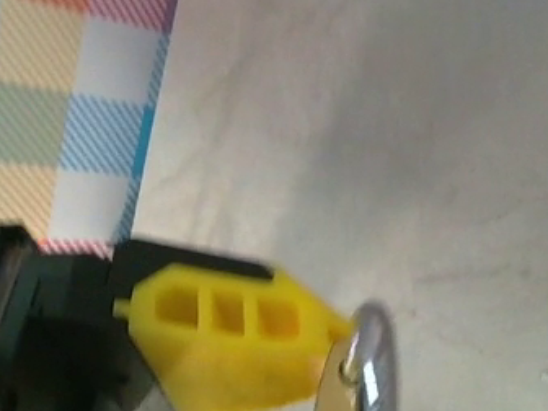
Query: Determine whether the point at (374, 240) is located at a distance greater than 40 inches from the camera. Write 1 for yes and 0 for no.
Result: 0
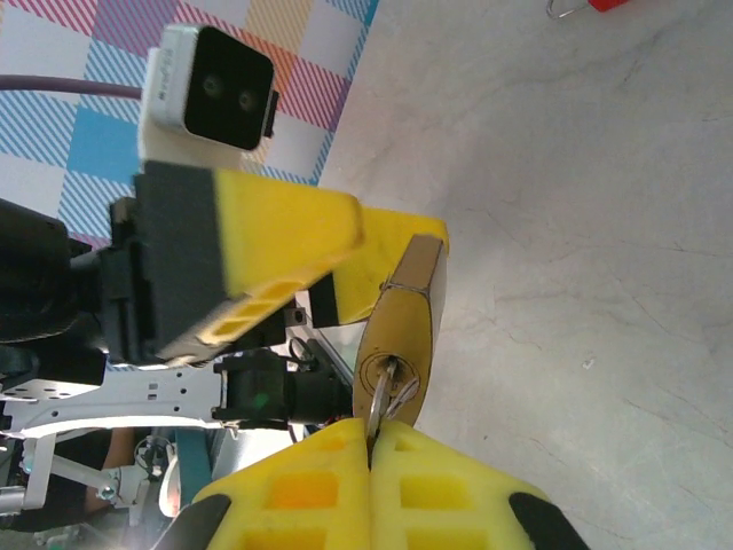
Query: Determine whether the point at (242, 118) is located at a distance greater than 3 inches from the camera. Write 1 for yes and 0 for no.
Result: 1
